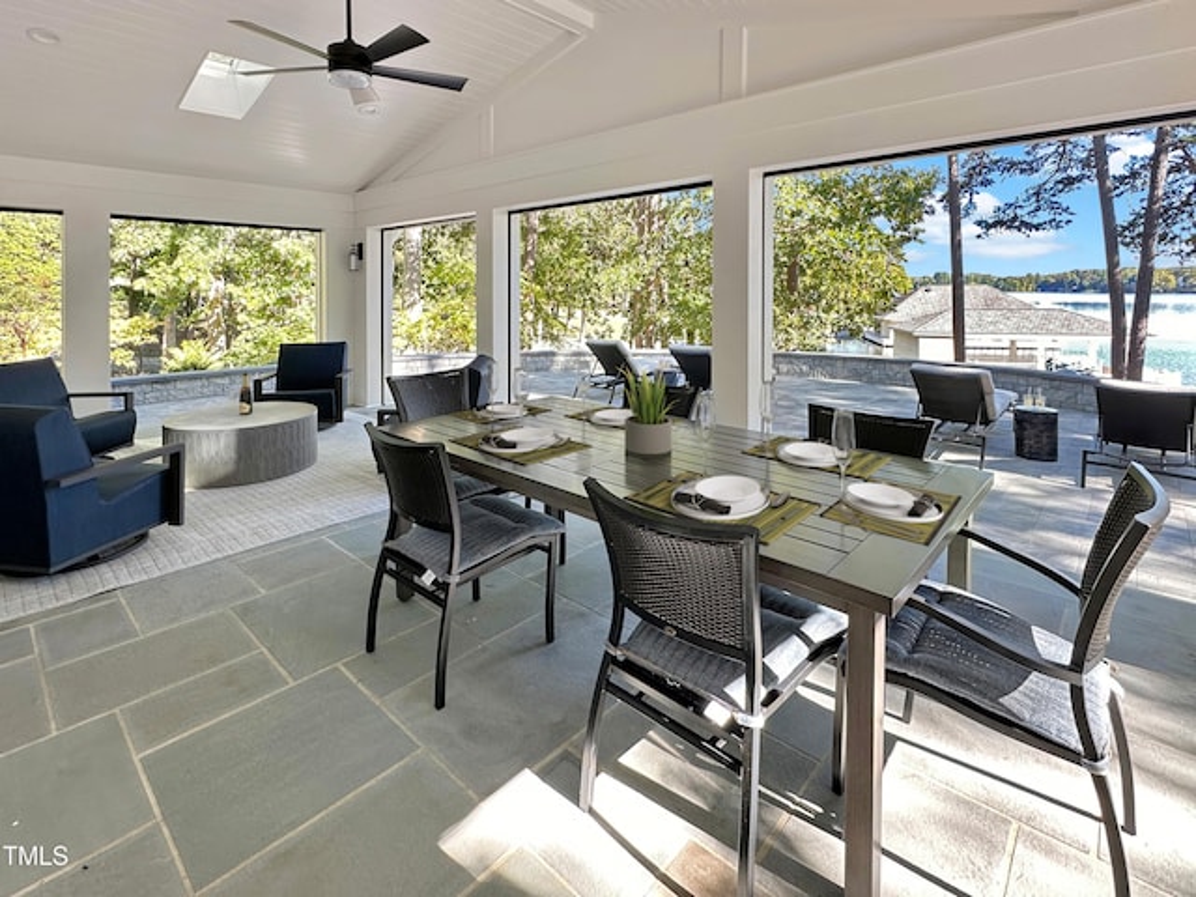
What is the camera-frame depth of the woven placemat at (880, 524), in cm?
174.3
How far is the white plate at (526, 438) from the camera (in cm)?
260.9
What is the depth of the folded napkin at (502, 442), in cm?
259.6
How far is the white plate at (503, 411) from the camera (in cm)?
320.9
